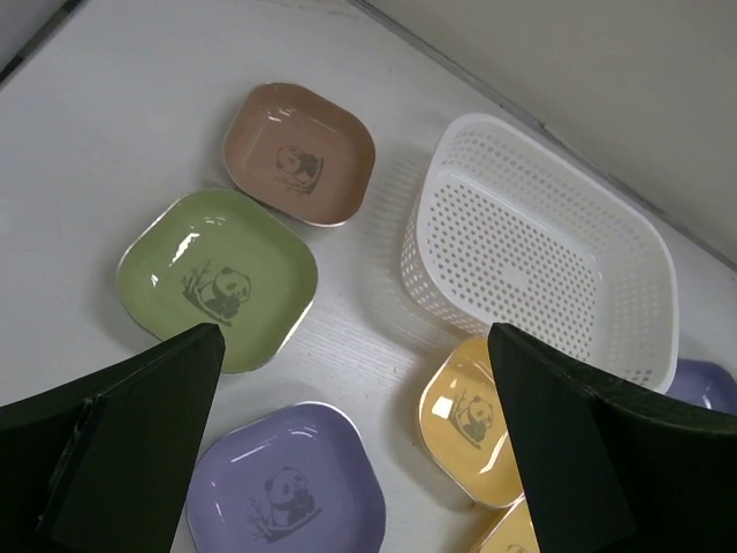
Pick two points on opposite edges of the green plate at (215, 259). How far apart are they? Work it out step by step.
Actual span ~ 14.5 cm
Opposite edges: (148, 228), (293, 331)
Apparent span = sqrt((293 - 148)**2 + (331 - 228)**2) = 178 px
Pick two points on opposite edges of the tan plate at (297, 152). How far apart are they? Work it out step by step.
Actual span ~ 14.4 cm
Opposite edges: (234, 120), (366, 186)
Apparent span = sqrt((366 - 234)**2 + (186 - 120)**2) = 148 px
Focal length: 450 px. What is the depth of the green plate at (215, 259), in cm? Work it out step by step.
Depth = focal length * actual span / apparent span = 450 * 14.5 / 178 = 36.7 cm
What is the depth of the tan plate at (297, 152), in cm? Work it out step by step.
Depth = focal length * actual span / apparent span = 450 * 14.4 / 148 = 43.8 cm
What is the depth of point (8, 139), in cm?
36.4
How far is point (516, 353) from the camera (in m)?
0.126
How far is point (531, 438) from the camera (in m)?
0.115
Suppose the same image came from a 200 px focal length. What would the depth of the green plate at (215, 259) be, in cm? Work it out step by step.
Depth = focal length * actual span / apparent span = 200 * 14.5 / 178 = 16.3 cm
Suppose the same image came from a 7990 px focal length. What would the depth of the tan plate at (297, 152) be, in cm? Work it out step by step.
Depth = focal length * actual span / apparent span = 7990 * 14.4 / 148 = 777.4 cm
